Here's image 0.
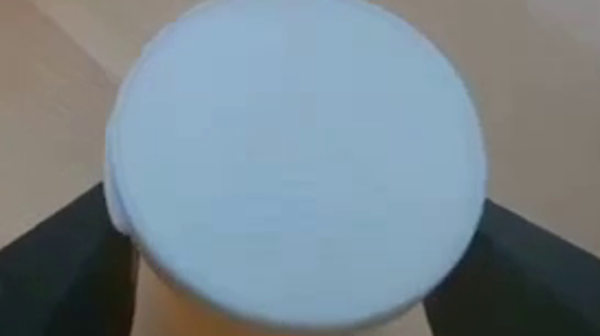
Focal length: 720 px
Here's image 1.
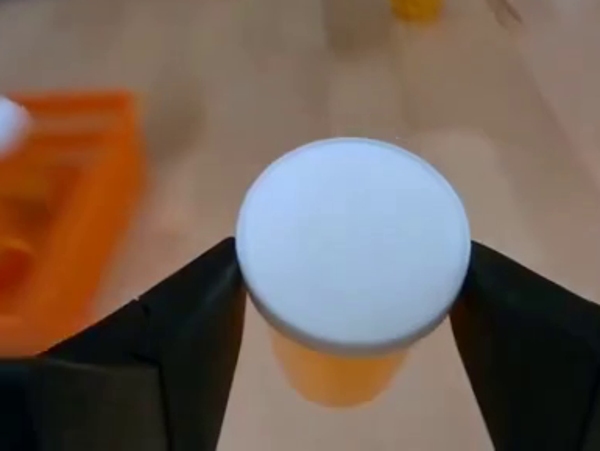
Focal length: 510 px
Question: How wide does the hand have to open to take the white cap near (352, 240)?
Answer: Approximately 4.6 centimeters

